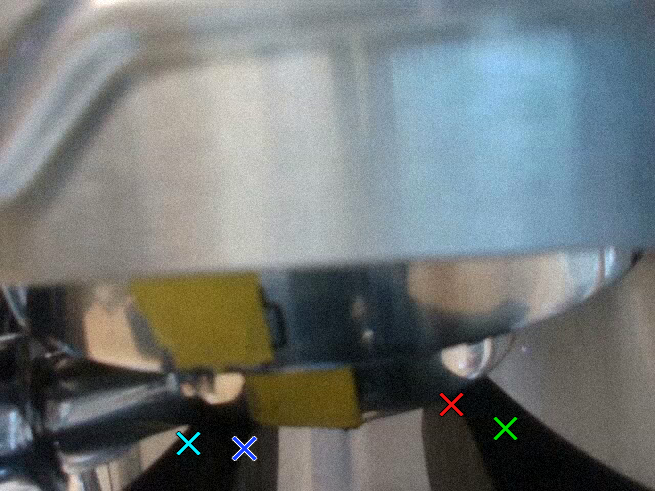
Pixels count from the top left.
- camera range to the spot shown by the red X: 8.8 cm
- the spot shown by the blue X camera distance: 8.3 cm
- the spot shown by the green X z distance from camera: 8.0 cm
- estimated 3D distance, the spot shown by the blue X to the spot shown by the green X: 3.4 cm
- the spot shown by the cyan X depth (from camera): 8.2 cm
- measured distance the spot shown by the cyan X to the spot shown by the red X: 3.6 cm
